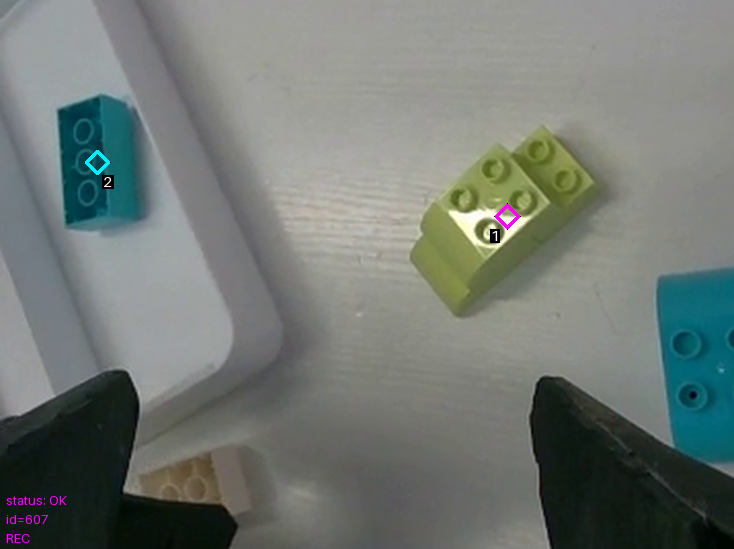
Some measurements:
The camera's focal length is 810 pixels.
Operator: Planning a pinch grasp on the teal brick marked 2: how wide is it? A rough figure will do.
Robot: 4 centimeters
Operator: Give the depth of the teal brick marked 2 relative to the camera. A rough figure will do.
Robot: 41 centimeters
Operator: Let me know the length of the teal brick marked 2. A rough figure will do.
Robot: 7 centimeters
